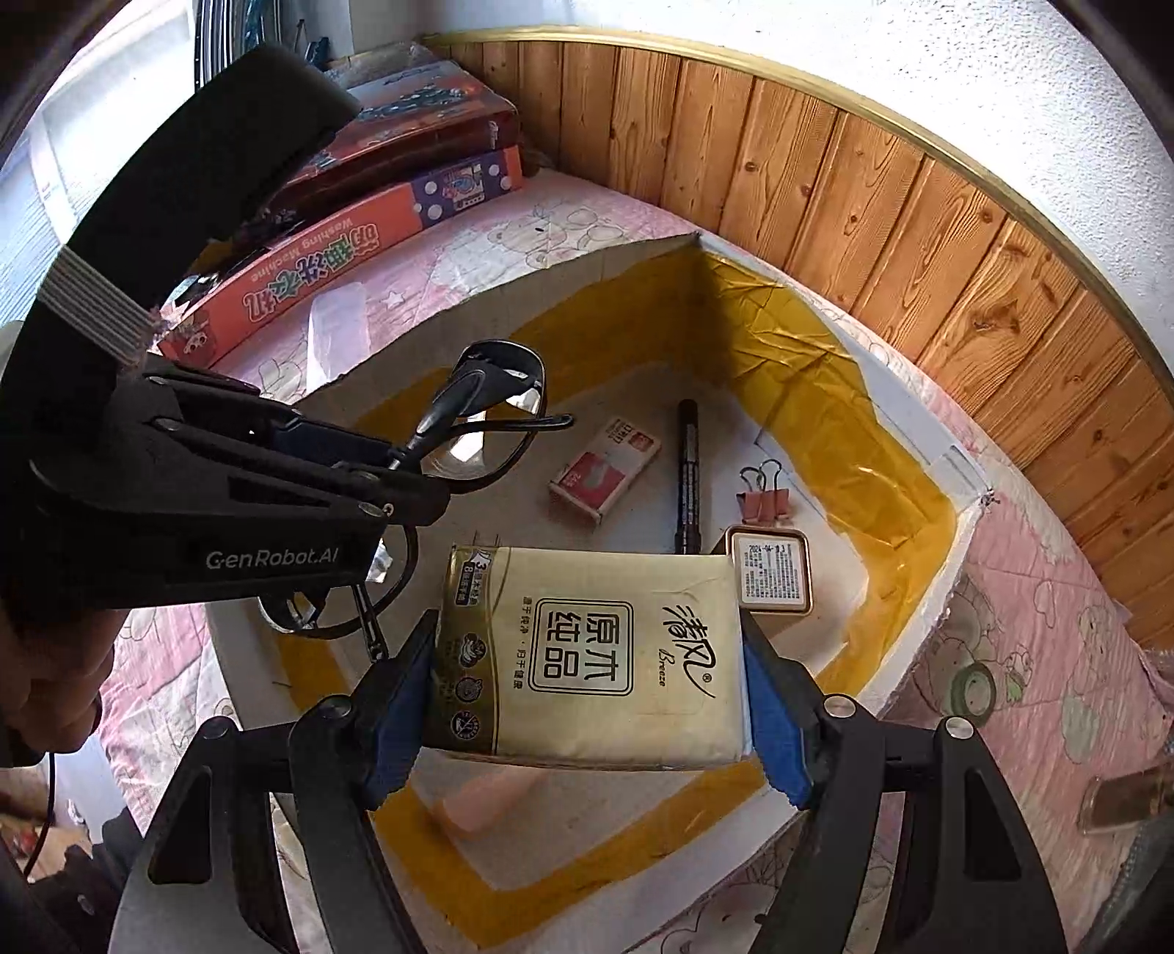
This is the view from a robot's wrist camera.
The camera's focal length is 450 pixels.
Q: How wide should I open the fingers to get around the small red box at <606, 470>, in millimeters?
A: 34 mm.
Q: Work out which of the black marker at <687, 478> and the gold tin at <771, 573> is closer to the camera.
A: The gold tin.
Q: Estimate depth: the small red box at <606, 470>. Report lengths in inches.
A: 10.1 in.
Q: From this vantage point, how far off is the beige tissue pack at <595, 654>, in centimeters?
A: 9.6 cm.
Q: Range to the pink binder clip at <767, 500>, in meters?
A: 0.261 m.
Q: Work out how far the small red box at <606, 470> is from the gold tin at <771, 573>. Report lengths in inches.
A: 4.3 in.
